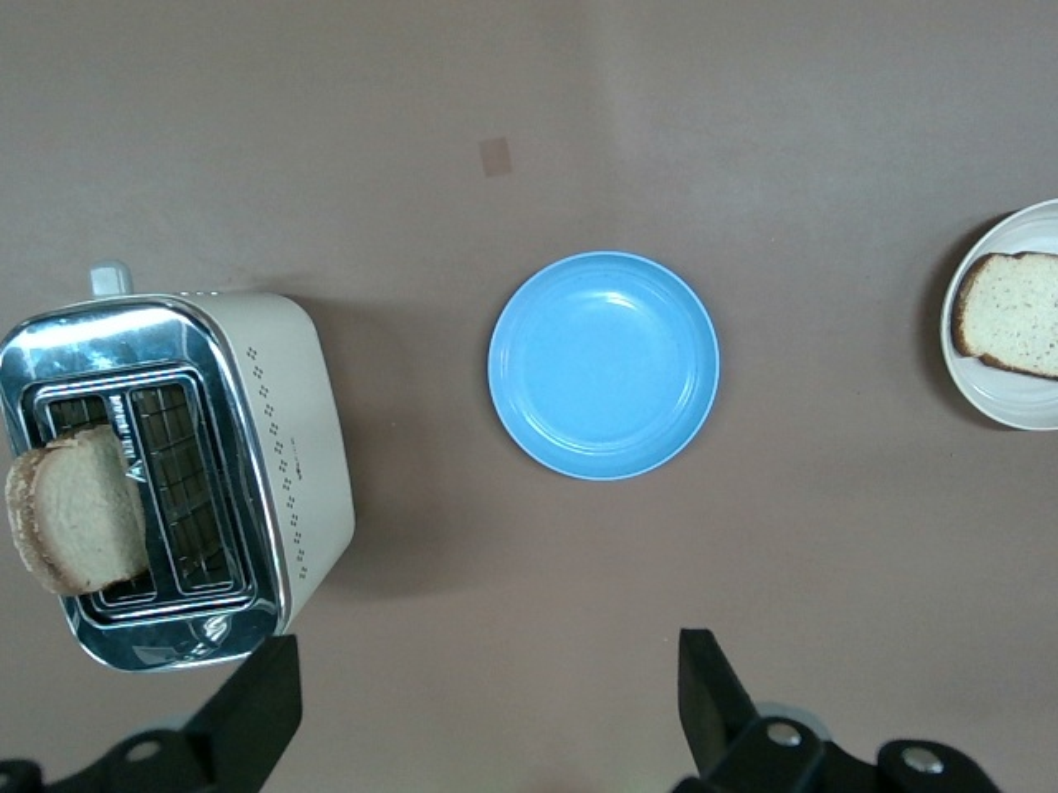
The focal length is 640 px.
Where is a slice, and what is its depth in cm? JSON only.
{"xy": [75, 508], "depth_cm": 38.6}
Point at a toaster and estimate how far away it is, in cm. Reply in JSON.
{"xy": [207, 380], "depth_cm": 39.4}
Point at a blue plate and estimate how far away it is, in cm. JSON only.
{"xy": [604, 354], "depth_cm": 56.5}
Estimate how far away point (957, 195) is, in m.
0.549
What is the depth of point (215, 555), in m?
0.432
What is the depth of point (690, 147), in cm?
54.2
